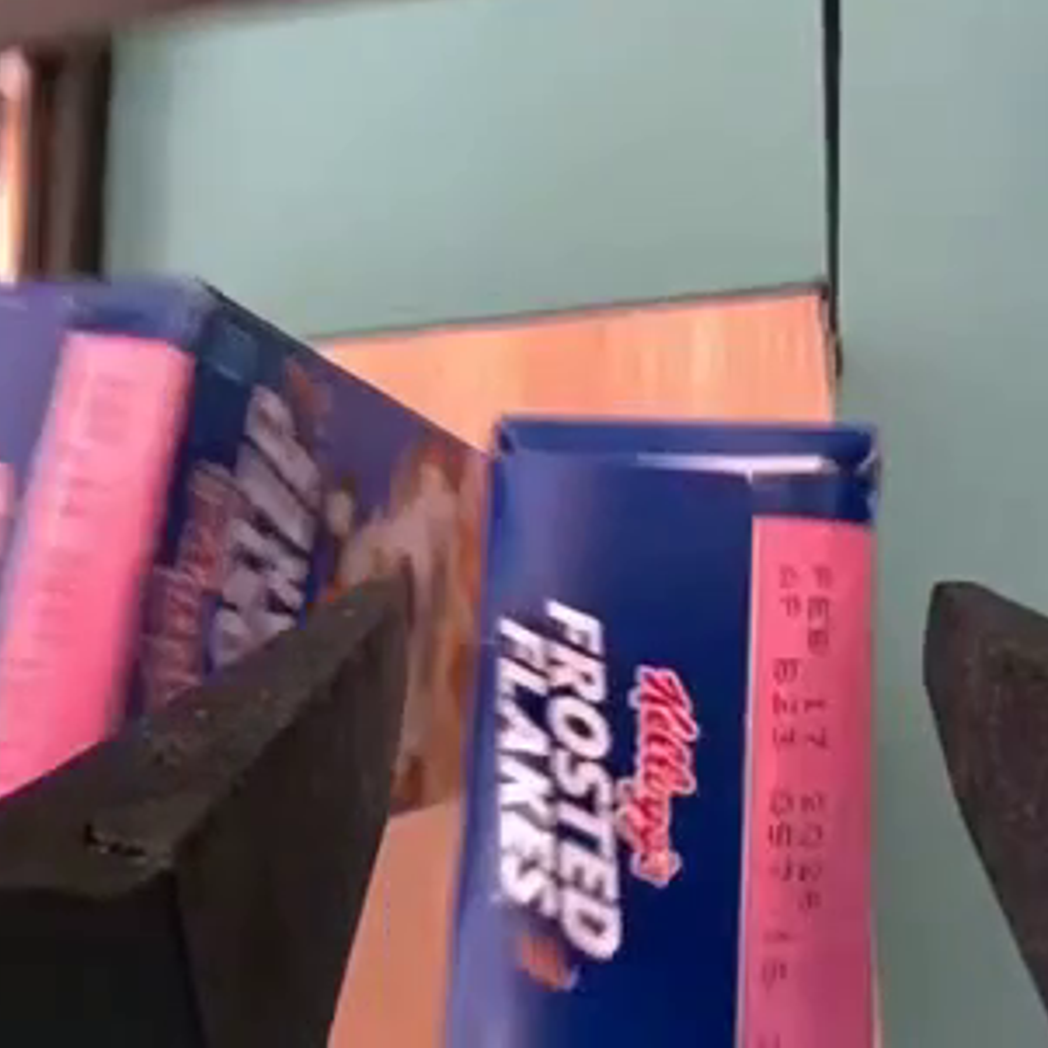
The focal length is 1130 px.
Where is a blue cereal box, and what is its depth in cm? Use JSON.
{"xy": [670, 826], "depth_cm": 10.4}
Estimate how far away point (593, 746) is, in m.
0.11
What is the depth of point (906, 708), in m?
0.26
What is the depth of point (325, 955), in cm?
8.3
